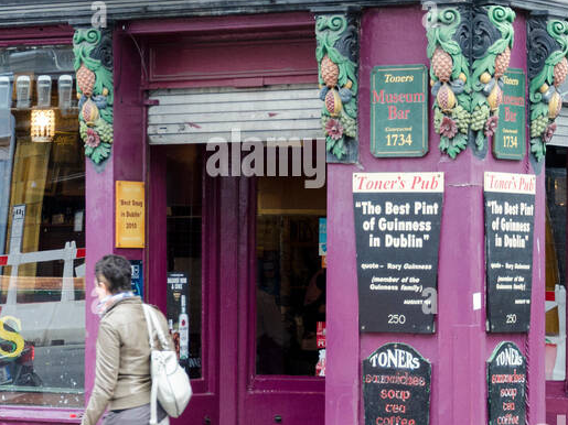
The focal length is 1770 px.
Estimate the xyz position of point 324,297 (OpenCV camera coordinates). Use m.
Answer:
(0.27, 0.56, 11.52)

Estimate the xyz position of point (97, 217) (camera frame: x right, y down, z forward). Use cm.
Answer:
(-114, 3, 1079)

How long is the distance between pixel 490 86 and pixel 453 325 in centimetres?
133

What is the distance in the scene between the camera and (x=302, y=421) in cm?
1152

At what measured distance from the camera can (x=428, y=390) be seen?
9744 mm

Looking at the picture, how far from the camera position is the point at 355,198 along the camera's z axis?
32.8 feet

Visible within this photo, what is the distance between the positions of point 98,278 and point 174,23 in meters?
1.80

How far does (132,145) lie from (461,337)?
2.52 m

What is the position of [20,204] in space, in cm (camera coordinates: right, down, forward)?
(-168, -5, 1126)

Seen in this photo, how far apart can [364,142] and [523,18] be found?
1145 mm

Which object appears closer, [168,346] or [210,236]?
[168,346]

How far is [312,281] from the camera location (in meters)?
11.7

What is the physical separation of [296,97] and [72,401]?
7.82 ft

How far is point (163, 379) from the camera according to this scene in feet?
31.0

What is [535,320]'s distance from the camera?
10.2 m

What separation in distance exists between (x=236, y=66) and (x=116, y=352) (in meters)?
2.19

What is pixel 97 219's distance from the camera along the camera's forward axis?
425 inches

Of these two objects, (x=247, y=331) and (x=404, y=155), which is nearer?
(x=404, y=155)

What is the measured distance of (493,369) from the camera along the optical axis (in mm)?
9826

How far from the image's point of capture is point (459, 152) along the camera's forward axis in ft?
31.8
